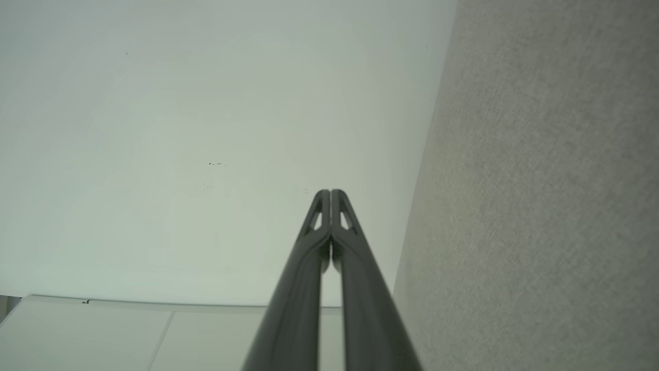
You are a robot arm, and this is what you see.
1. What's the z-distance of the spot at (503, 221) from the camera?
The distance from the camera to the spot at (503, 221) is 0.204 m.
2. What is the distance between the spot at (503, 221) and the spot at (550, 48), measured point to point?
The distance of the spot at (503, 221) from the spot at (550, 48) is about 0.129 m.
3. What's the distance to the spot at (467, 315) from the camera position?
Judging by eye, the spot at (467, 315) is 0.260 m from the camera.
4. Which is closest to the camera between the spot at (385, 24) and the spot at (550, 48)?
Comparing the spot at (385, 24) and the spot at (550, 48), the smaller distance from the camera belongs to the spot at (550, 48).
5. The spot at (115, 216) vs the spot at (82, 69): is the first one farther from the camera?
Yep.
6. Work out how far the spot at (402, 45) is from the camera's viewpoint.
The spot at (402, 45) is at a depth of 0.520 m.
7. Using depth, how far is the spot at (385, 24) from the spot at (115, 216)?
The spot at (115, 216) lies at a distance from the spot at (385, 24) of about 0.993 m.
